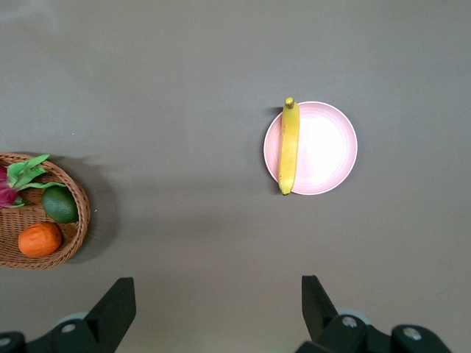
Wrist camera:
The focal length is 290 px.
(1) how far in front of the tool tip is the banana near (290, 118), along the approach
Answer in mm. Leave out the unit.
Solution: 407
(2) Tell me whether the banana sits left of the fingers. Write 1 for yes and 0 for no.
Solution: 0
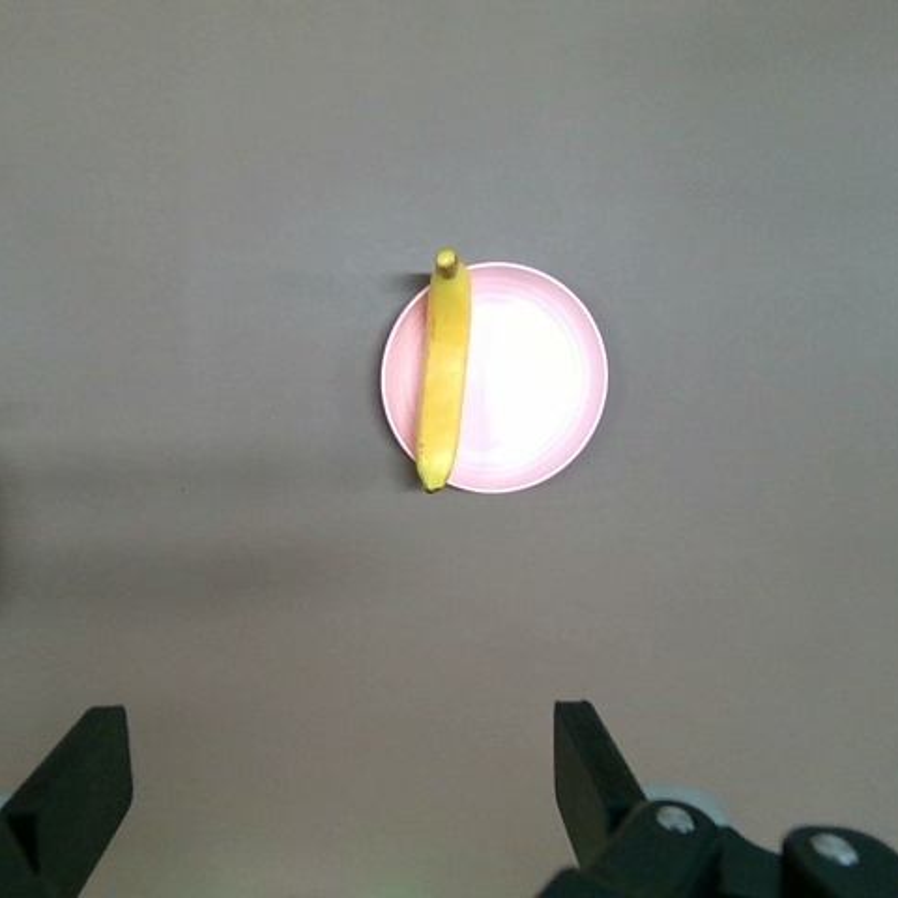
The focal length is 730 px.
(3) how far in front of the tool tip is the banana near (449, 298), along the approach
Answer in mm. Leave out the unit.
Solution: 422
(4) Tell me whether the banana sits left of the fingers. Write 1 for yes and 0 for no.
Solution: 0
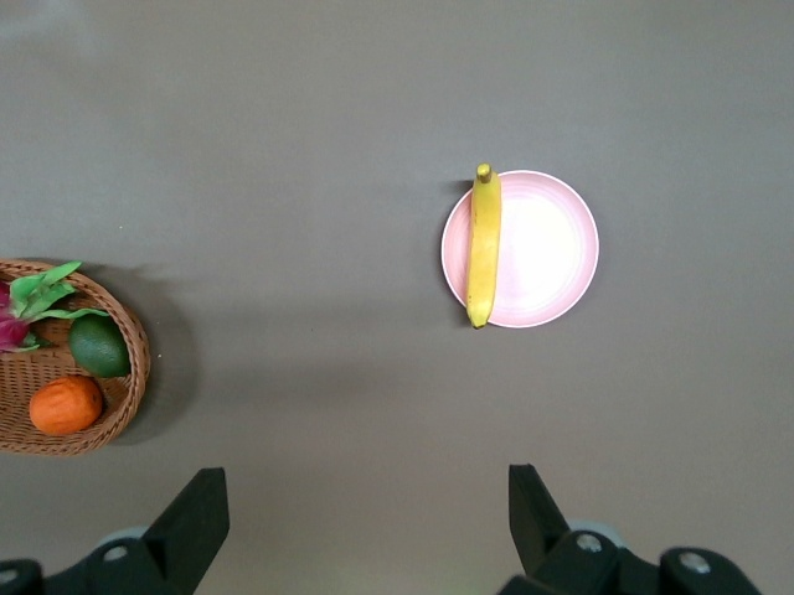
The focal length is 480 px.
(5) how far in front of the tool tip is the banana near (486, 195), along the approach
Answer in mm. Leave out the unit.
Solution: 405
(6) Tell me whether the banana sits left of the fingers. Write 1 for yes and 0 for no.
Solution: 0
